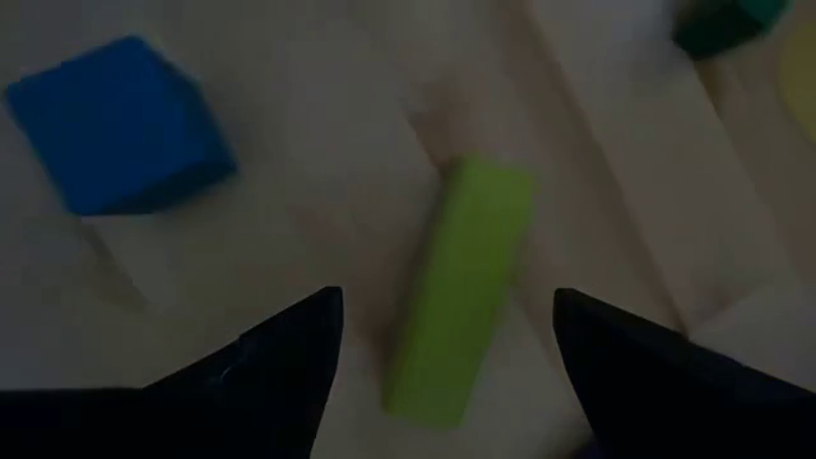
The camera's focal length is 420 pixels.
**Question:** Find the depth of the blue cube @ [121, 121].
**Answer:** 0.085 m

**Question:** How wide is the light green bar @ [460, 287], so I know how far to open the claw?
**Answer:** 0.026 m

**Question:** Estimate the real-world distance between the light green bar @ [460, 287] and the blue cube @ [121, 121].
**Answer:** 0.090 m

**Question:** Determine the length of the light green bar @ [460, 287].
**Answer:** 0.078 m

